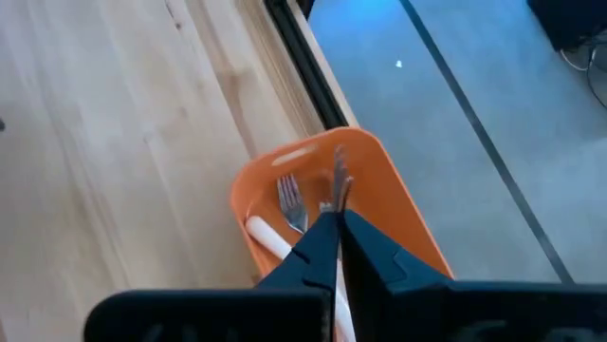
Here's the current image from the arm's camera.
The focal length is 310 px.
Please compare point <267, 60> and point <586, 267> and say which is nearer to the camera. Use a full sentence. For point <267, 60> versus point <586, 267>, closer to the camera is point <267, 60>.
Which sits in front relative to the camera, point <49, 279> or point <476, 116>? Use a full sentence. Checking point <49, 279> against point <476, 116>, the one with less depth is point <49, 279>.
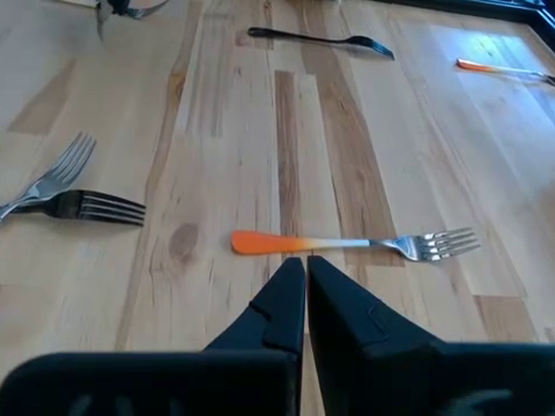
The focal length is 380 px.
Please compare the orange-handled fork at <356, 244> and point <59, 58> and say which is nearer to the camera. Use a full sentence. For the orange-handled fork at <356, 244> versus point <59, 58>, closer to the camera is the orange-handled fork at <356, 244>.
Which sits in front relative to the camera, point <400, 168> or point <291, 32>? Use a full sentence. Checking point <400, 168> against point <291, 32>, the one with less depth is point <400, 168>.
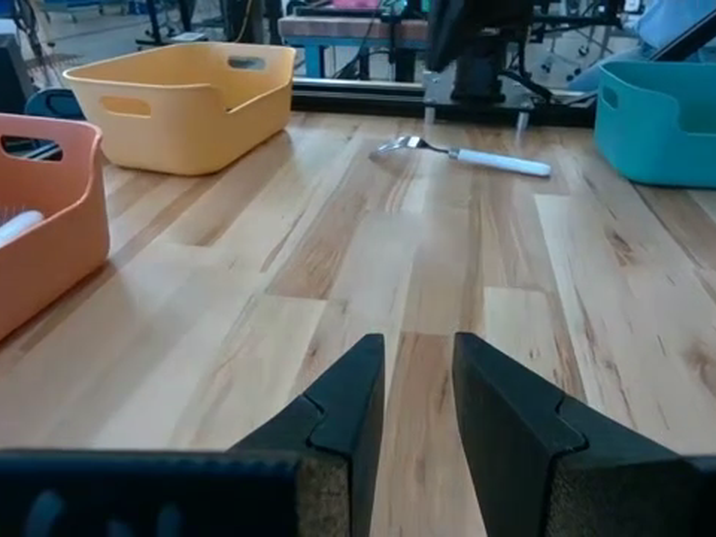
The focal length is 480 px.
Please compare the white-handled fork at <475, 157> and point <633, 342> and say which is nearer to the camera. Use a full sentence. For the white-handled fork at <475, 157> versus point <633, 342>, closer to the camera is point <633, 342>.
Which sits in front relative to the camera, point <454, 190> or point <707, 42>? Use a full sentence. Checking point <454, 190> against point <707, 42>, the one with less depth is point <454, 190>.
